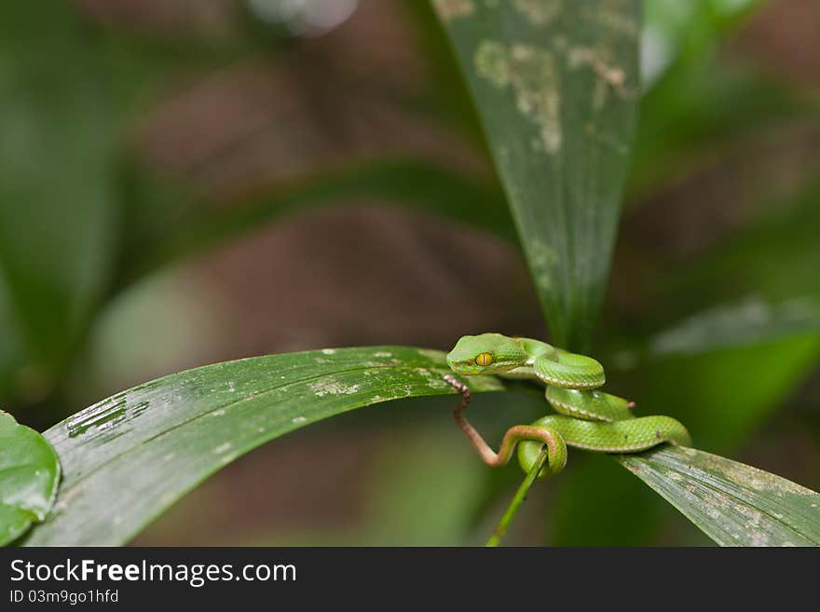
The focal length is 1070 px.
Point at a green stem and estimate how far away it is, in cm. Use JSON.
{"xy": [518, 498], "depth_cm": 31.8}
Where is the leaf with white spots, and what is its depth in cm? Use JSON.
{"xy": [212, 428], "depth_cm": 30.0}
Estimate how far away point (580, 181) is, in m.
0.394
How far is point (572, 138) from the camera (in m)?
0.403
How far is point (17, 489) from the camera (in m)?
0.290
